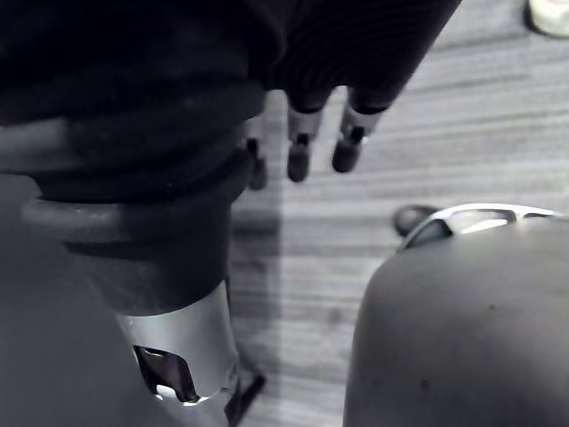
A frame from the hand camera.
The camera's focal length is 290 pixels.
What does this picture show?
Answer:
Dark mechanical fingers with silver joints hang over a streaky grey surface, next to a smooth, rounded grey object with a shiny rim.
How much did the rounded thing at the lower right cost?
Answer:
I can't tell its price from the photo.
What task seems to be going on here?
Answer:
A robot hand seems to be reaching near a rounded object, though the exact task isn't clear.
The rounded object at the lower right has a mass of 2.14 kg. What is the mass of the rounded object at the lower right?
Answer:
2.14 kg
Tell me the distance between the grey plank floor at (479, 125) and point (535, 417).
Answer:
They're about 568 millimeters apart.
